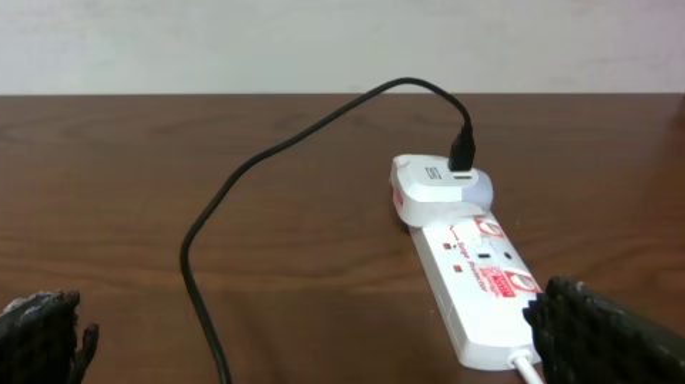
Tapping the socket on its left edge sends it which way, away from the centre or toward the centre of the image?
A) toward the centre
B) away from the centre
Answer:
B
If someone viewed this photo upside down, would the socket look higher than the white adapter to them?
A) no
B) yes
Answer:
B
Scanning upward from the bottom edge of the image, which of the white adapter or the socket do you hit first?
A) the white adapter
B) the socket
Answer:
B
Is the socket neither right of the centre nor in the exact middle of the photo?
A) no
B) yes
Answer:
A
